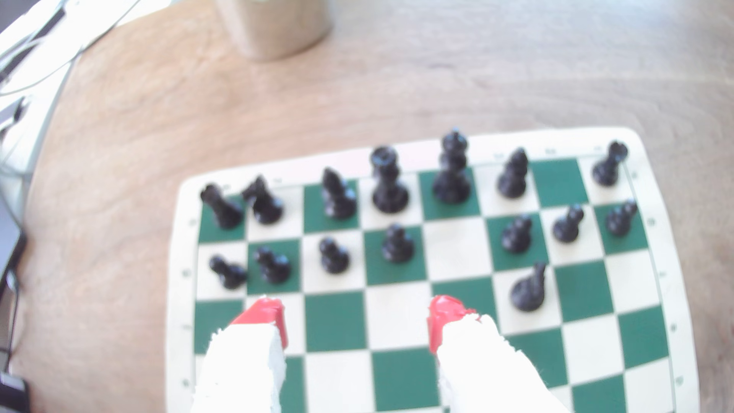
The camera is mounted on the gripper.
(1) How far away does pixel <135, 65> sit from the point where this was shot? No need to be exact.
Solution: The distance from the camera to pixel <135, 65> is 388 mm.
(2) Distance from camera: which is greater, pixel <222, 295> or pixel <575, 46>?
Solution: As for pixel <222, 295> and pixel <575, 46>, the farther away is pixel <575, 46>.
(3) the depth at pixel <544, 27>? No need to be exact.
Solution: The distance from the camera to pixel <544, 27> is 356 mm.
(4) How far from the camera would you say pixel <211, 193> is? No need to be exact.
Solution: The range from the camera to pixel <211, 193> is 270 mm.
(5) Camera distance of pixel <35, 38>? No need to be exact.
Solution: The distance from the camera to pixel <35, 38> is 490 mm.
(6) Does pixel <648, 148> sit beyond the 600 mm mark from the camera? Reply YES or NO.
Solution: NO
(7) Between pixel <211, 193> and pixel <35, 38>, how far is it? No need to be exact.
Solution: Pixel <35, 38> and pixel <211, 193> are 591 mm apart.
